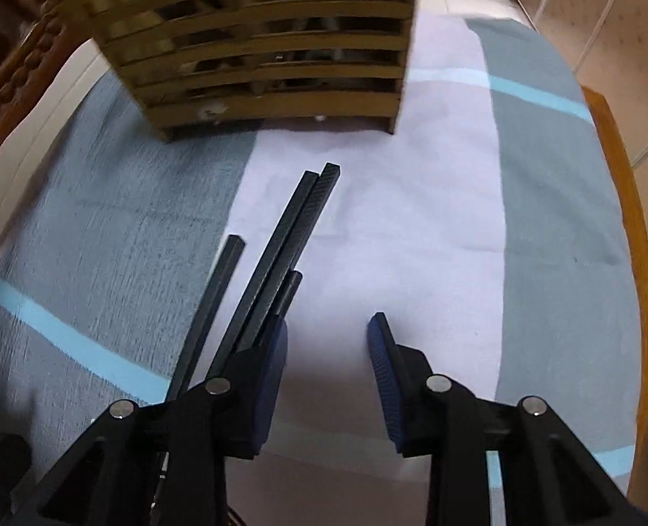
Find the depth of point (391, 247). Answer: Roughly 14.4 centimetres from the viewpoint.
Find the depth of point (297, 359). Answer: Roughly 13.1 centimetres from the viewpoint.
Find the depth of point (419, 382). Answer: Roughly 8.5 centimetres from the viewpoint.
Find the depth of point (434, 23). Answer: Roughly 19.9 centimetres from the viewpoint.
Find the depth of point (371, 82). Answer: Roughly 13.9 centimetres from the viewpoint.
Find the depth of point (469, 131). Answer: Roughly 15.9 centimetres from the viewpoint.
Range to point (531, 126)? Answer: Roughly 15.5 centimetres from the viewpoint.
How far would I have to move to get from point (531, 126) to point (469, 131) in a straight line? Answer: It comes to 4.6 centimetres.
